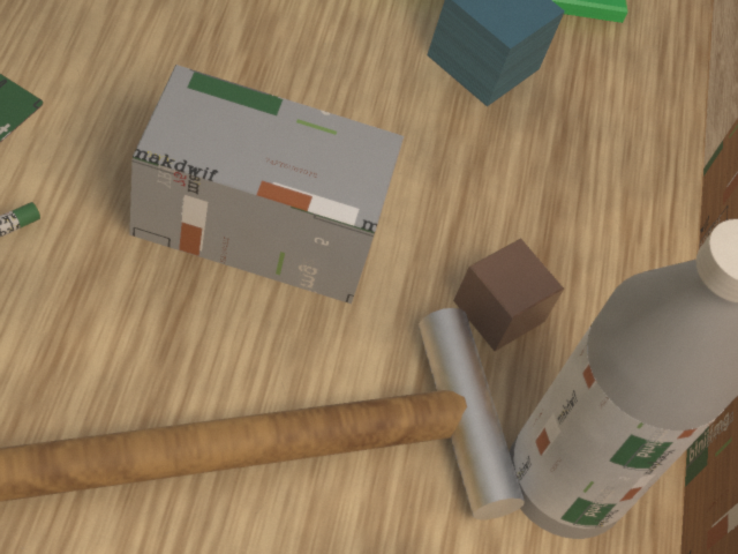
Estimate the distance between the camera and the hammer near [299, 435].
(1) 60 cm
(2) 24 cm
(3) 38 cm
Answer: (1)
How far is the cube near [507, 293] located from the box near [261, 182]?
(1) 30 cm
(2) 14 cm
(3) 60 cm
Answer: (2)
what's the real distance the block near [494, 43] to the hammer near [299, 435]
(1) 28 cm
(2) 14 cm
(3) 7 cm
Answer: (1)
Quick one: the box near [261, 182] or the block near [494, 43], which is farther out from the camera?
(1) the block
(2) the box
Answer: (1)
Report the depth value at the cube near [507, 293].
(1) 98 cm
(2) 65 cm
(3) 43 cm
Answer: (2)
